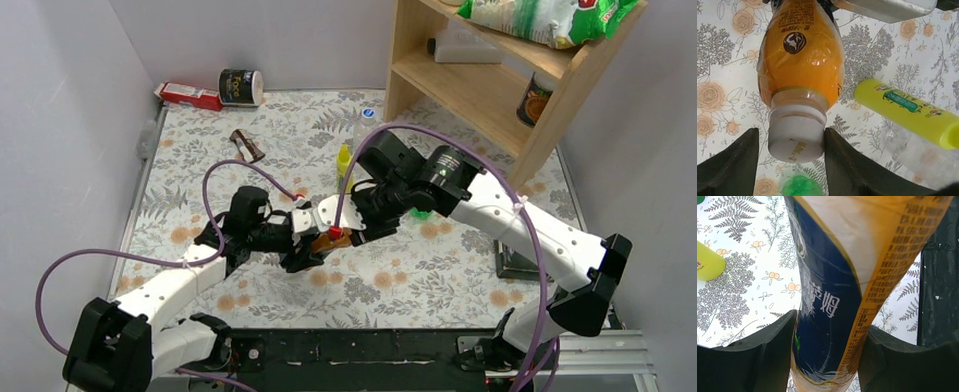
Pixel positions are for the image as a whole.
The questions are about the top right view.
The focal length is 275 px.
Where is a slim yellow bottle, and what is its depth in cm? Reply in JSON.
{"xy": [918, 114], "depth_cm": 30.4}
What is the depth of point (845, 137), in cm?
44.1
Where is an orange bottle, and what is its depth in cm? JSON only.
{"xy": [799, 58], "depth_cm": 14.8}
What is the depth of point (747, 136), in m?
0.123
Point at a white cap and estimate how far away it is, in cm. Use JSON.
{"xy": [794, 134], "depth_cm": 13.0}
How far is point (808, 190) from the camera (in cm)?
40.6
